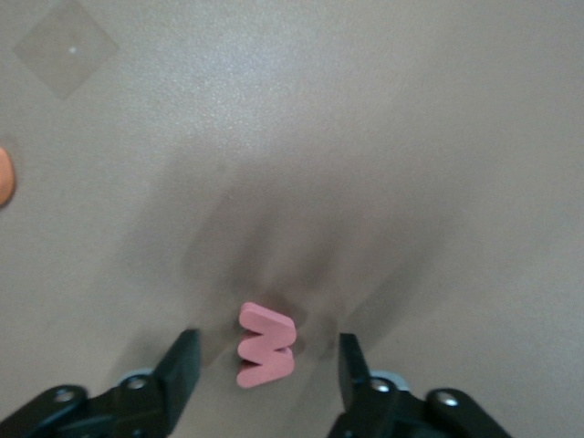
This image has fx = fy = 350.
[request] What depth does the camera see the spot at pixel (249, 48) at? (Unit: inches) Answer in JSON.
[reply] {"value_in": 5.2}
[request] please estimate depth for the spot at pixel (459, 297)
(Unit: inches) Answer in JSON.
[reply] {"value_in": 6.0}
[request] Give me the range from the camera to the spot at pixel (419, 223). (Unit: inches) Answer in JSON.
[reply] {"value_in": 5.7}
[request] In the actual world, the spot at pixel (203, 354) is how far from the spot at pixel (419, 223)? (Unit: inches) Answer in JSON.
[reply] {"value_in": 4.2}
[request] How far from the spot at pixel (133, 272) is the spot at pixel (459, 297)? (Unit: inches) Answer in JSON.
[reply] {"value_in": 5.4}
[request] Report the depth value at the spot at pixel (133, 272). (Unit: inches) Answer in JSON.
[reply] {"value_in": 5.7}
